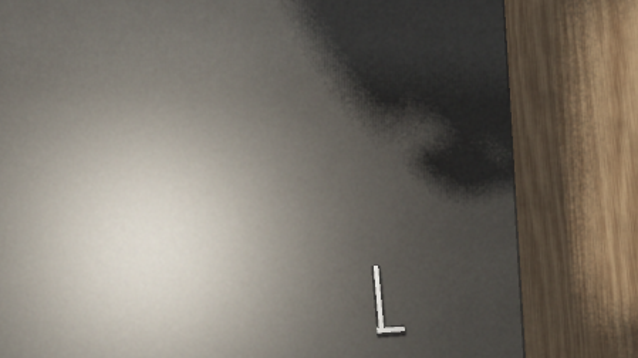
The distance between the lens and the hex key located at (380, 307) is 51.0 cm.
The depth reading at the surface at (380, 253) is 52.5 cm.
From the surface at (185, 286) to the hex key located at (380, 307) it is 11.3 cm.
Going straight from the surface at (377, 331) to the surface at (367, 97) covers 14.8 cm.
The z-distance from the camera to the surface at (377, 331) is 50.6 cm.
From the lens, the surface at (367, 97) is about 55.8 cm away.
